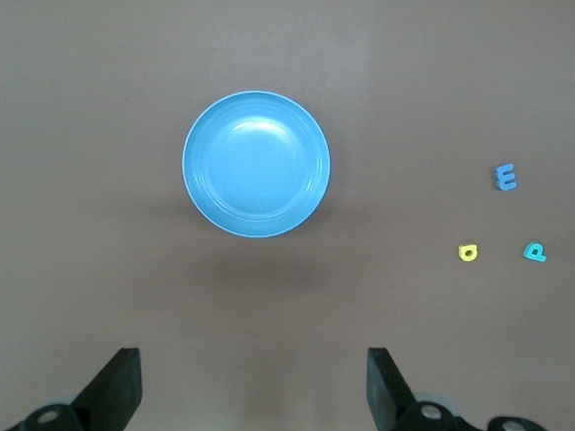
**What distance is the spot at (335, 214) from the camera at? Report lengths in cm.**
55.9 centimetres

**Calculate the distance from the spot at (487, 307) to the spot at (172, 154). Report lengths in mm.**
529 millimetres

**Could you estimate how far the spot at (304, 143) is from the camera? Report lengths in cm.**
52.1 centimetres

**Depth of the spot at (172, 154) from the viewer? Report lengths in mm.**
529 millimetres

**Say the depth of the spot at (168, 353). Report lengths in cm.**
60.0 centimetres

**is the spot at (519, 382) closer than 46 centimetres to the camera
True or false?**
false

